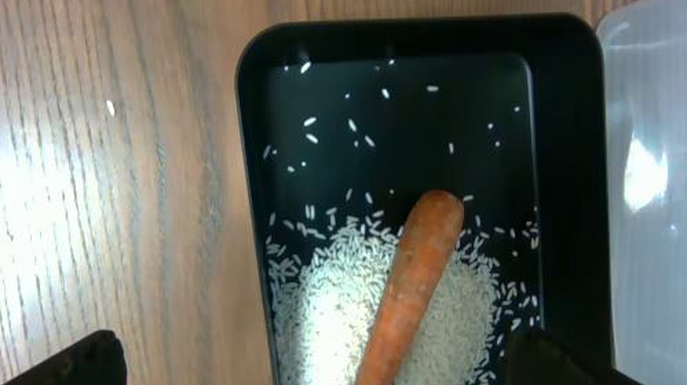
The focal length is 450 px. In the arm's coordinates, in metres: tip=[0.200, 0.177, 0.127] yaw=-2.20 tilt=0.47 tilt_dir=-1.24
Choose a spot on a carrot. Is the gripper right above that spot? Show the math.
Carrot: pixel (434, 226)
Where the gripper would land: (234, 240)
Error right in the picture ≈ 0.095 m
Error up in the picture ≈ 0.009 m
Picture right, in the arm's axes = (cos(yaw), sin(yaw)) = (cos(-2.20), sin(-2.20)) = (-0.589, -0.808)
Picture up, in the arm's axes = (-sin(yaw), cos(yaw)) = (0.808, -0.589)
Move = error right * picture right + error up * picture up = 0.095 * (-0.589, -0.808) + 0.009 * (0.808, -0.589) = (-0.049, -0.082) m
Goal = tip + move = (0.200, 0.177) + (-0.049, -0.082) = (0.151, 0.095) m
Length of the move = sqrt((-0.049)^2 + (-0.082)^2) = 0.096 m
Lined up (within 0.02 m)? 0.096 >= 0.02, so no
